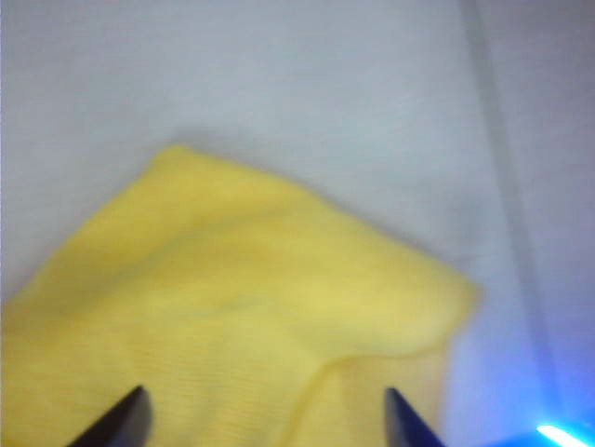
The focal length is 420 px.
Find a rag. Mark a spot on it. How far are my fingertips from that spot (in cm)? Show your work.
Where the fingertips would meet: pixel (264, 394), depth ≈ 9.5 cm
Rag: pixel (260, 289), depth ≈ 19.4 cm
Forward = object depth - fingertip depth = 19.4 - 9.5 = 9.9 cm
Right of the fingertips ≈ -1.1 cm
Down from the fingertips ≈ -0.8 cm
Total distance = √(forward² + right² + down²) = √(9.9² + (-1.1)² + (-0.8)²) = 10.0 cm
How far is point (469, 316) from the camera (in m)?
0.213
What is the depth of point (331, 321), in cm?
19.7
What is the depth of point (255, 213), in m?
0.194
